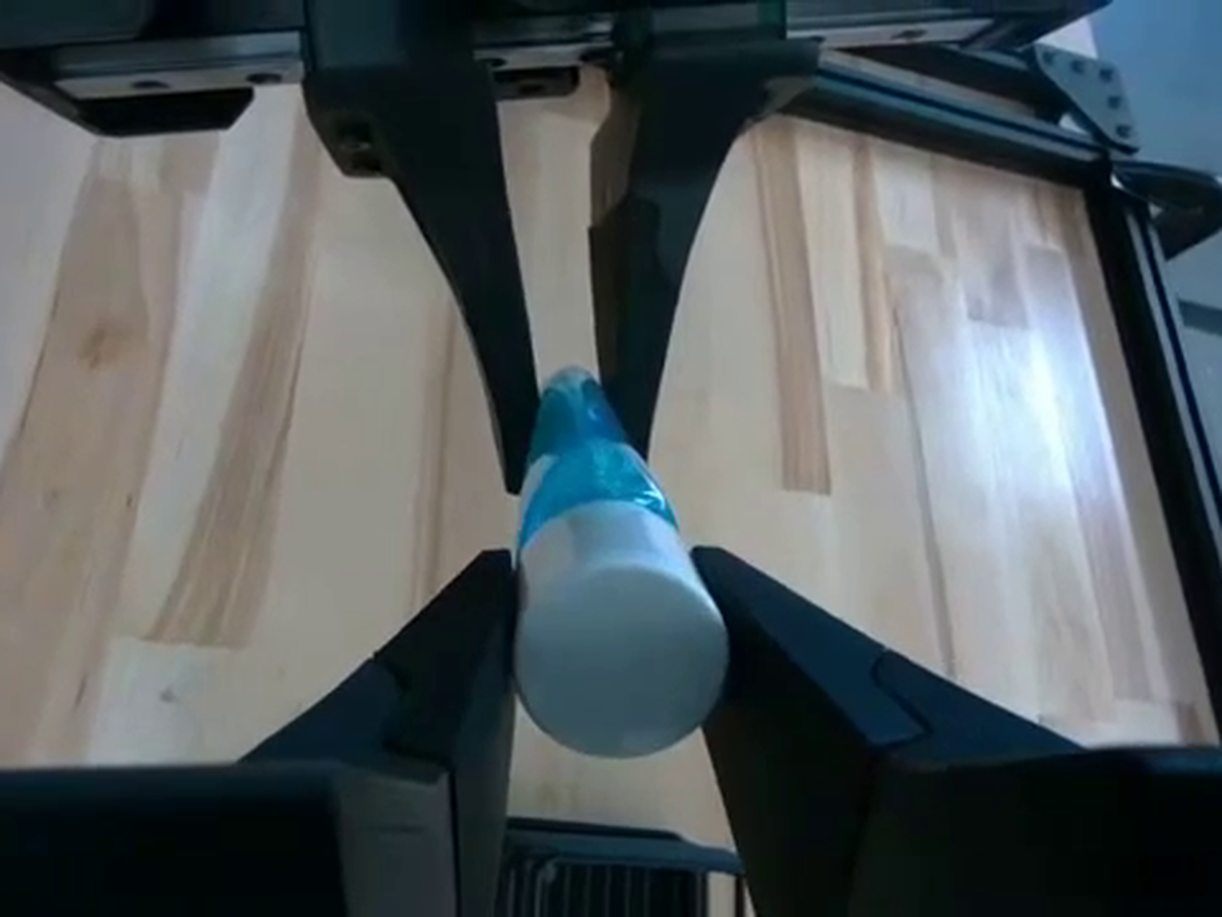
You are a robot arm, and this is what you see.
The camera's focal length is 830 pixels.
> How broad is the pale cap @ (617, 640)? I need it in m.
0.021
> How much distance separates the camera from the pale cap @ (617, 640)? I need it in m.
0.084
